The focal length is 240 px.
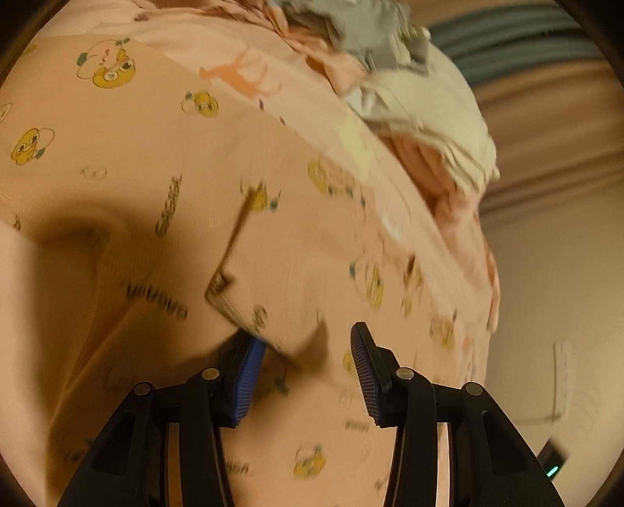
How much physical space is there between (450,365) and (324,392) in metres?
0.31

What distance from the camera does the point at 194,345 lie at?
8.8cm

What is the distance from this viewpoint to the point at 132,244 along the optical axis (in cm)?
7.6

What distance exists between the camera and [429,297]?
0.974ft

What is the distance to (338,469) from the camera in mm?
118

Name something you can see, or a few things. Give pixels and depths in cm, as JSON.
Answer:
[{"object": "cloth", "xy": [242, 304], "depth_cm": 10.8}]

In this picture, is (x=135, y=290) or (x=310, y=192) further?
(x=310, y=192)

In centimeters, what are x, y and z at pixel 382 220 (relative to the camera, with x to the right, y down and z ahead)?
(7.7, -5.0, 24.9)

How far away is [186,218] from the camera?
0.10 m

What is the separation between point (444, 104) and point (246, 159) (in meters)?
0.33

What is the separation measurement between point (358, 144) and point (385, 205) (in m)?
0.08

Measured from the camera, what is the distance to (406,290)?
0.25 m

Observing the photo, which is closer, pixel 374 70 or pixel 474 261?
pixel 374 70

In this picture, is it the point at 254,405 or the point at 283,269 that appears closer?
the point at 254,405

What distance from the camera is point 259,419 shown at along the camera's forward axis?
9.7cm

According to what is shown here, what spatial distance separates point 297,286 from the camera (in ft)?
0.45

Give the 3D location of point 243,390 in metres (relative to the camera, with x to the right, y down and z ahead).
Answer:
(-0.025, 0.045, 0.077)

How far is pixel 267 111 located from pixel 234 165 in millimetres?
74
